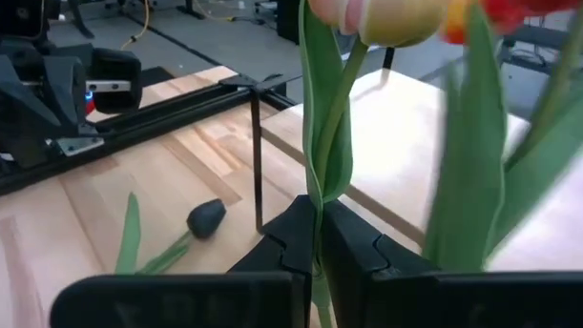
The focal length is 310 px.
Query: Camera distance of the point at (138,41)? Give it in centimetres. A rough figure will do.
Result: 325 cm
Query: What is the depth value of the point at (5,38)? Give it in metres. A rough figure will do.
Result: 0.23 m
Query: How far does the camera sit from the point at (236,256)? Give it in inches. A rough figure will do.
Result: 13 in
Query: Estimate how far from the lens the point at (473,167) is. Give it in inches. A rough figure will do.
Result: 4 in
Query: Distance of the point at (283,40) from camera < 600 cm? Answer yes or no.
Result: Yes
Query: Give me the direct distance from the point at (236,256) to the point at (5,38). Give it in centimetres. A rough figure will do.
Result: 27 cm
